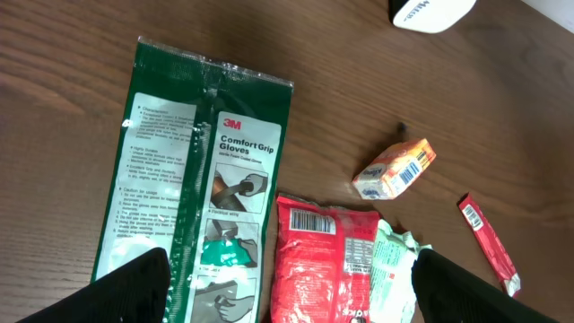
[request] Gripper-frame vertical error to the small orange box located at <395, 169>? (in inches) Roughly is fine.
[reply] 2 in down
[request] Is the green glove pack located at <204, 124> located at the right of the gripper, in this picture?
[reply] no
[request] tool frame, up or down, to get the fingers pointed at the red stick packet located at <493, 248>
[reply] down
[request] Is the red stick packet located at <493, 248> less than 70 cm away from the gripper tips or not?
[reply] yes
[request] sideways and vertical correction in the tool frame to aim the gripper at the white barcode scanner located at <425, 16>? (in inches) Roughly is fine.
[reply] 6 in to the right, then 3 in up
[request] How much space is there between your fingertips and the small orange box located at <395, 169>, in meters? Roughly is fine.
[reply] 0.21 m
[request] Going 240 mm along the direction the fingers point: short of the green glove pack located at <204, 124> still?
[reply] no
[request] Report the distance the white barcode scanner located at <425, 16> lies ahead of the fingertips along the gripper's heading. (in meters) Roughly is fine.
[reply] 0.31 m
